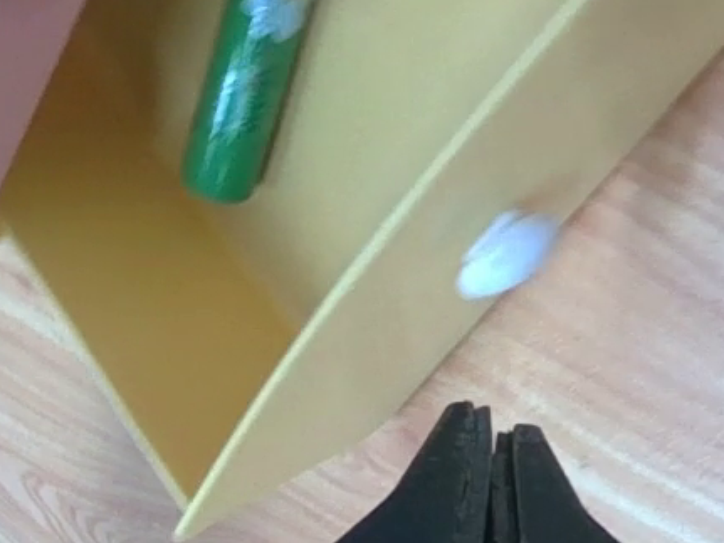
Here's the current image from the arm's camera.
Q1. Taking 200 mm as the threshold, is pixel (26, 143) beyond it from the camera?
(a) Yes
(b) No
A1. a

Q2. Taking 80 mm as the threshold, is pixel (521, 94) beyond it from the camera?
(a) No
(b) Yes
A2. b

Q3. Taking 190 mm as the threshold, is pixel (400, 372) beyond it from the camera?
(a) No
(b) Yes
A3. b

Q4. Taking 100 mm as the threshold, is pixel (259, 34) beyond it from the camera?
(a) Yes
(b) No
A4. a

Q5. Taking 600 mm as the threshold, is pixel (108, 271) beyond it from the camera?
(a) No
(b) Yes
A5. a

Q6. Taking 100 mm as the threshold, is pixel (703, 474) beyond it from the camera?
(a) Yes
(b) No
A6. a

